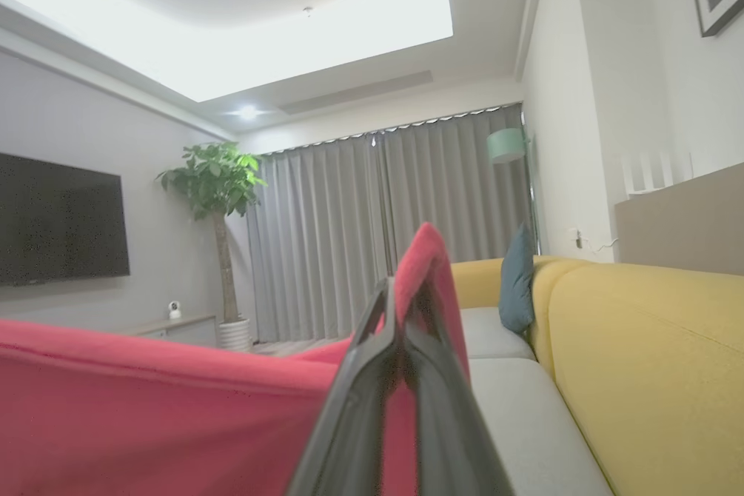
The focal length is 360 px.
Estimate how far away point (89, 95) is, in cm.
245.4
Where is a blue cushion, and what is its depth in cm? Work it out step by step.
Pixel: (519, 281)
Edges: (516, 233), (516, 333)
Apparent span = 333 − 233 = 100 px
Real span ≈ 45.8 cm
Depth = focal length × real span / apparent span = 360 × 45.8 / 100 = 164.9 cm
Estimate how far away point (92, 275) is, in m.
2.25
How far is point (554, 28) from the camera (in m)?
1.94
